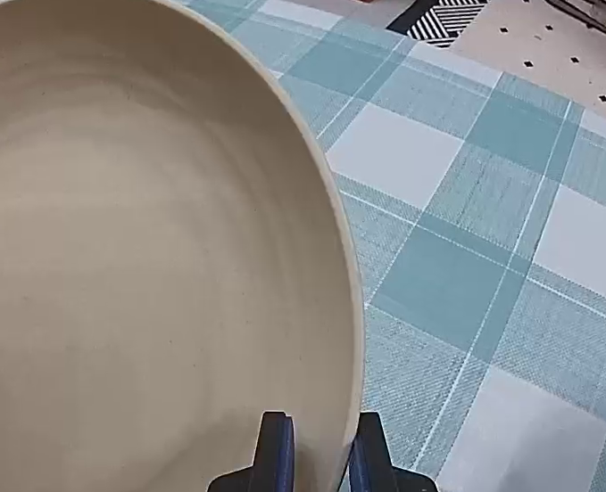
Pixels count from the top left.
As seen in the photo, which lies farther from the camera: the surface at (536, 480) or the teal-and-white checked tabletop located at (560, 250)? The teal-and-white checked tabletop located at (560, 250)
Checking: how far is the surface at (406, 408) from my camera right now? 0.260 m
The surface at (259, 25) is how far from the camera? 0.462 m
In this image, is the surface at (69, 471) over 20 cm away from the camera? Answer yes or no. No
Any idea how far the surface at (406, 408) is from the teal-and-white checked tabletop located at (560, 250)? 0.144 m
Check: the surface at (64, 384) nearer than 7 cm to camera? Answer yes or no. No
